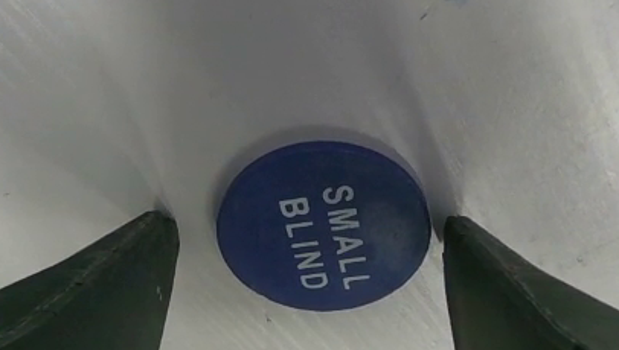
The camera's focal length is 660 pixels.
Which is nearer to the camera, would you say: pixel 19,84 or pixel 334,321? pixel 19,84
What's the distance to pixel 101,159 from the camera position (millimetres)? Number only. 142
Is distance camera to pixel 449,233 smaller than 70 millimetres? No.
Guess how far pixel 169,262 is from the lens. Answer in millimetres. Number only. 146
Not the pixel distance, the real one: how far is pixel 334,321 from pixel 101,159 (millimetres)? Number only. 71
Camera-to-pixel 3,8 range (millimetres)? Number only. 122
